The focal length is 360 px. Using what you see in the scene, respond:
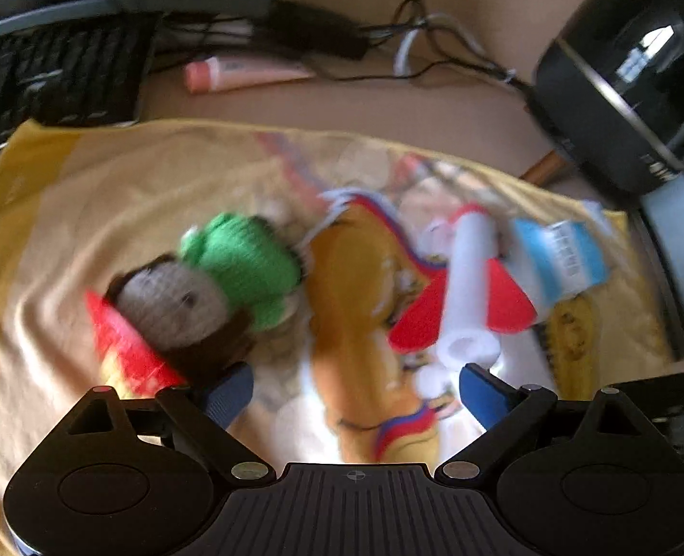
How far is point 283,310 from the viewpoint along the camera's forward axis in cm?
18.2

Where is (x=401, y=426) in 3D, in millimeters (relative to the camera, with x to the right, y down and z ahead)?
(33, 85, 192)

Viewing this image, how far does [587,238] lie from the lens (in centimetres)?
25.3

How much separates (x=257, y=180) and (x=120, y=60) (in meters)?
0.168

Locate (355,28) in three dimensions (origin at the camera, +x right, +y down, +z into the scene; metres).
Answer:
(0.012, -0.275, 0.328)

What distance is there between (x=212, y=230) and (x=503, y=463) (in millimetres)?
169

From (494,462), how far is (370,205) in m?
0.217

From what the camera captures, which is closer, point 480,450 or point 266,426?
point 480,450

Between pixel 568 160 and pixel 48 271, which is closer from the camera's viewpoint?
pixel 48 271

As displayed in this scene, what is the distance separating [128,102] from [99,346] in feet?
0.660

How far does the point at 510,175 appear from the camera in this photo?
32.8 centimetres

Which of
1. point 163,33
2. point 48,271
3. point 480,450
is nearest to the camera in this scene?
point 480,450

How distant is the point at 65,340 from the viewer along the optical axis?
0.522 ft

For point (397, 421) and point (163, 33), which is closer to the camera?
point (397, 421)

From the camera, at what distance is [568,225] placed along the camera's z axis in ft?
0.827

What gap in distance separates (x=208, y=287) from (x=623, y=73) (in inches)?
14.43

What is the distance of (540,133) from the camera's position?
1.313ft

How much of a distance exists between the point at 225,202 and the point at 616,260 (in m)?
0.405

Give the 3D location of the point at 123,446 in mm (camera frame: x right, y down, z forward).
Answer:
(-47, 36, 61)

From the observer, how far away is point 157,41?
0.263 meters

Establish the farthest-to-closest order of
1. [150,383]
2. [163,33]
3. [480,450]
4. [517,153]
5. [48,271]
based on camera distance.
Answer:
[517,153] → [163,33] → [48,271] → [150,383] → [480,450]

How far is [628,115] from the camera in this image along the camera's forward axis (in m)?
0.212

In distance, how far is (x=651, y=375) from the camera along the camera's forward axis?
0.894ft
